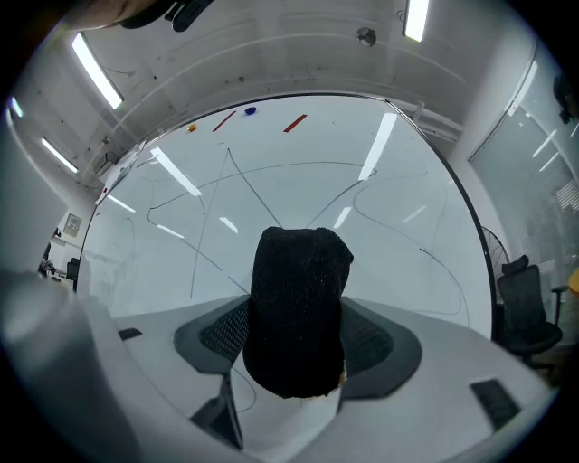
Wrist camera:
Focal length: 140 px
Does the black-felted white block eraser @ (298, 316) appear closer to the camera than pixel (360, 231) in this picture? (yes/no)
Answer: Yes
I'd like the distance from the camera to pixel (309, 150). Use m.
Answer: In this image, the depth of pixel (309, 150) is roughly 0.187 m.
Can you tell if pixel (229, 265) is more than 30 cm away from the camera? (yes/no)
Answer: No
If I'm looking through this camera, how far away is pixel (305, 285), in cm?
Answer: The distance from the camera to pixel (305, 285) is 9.2 cm.
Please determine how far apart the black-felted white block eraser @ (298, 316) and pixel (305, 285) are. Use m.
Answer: Measured point to point, the black-felted white block eraser @ (298, 316) and pixel (305, 285) are 0.023 m apart.
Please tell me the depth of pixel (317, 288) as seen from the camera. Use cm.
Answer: The z-distance from the camera to pixel (317, 288) is 9.1 cm.
